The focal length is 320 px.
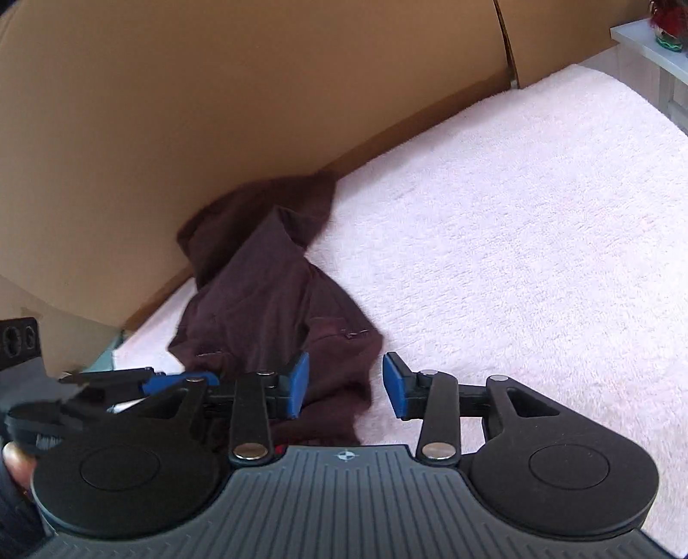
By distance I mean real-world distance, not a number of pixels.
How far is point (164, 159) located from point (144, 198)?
68 millimetres

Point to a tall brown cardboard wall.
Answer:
[257, 86]

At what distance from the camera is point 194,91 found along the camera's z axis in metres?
0.260

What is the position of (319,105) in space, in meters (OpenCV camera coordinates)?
(-0.026, -0.197, 0.310)

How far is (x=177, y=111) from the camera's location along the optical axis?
27.2 cm

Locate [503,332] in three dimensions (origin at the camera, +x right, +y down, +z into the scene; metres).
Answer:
(0.096, 0.029, 0.171)

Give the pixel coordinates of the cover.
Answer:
(516, 240)

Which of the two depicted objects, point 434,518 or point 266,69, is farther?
point 266,69

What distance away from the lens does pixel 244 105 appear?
0.960ft

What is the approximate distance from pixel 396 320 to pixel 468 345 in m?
0.053

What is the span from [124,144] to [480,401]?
401 mm

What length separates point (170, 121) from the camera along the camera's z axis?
0.912 feet

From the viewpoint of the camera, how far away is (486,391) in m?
0.085

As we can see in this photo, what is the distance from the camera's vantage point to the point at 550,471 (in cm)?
4.3

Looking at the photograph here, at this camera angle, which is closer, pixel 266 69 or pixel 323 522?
pixel 323 522

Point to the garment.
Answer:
(267, 293)

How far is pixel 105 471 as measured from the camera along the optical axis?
0.040m

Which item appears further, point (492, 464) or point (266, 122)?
point (266, 122)

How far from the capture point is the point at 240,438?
60 millimetres

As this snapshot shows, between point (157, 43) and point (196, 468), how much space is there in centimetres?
33.8
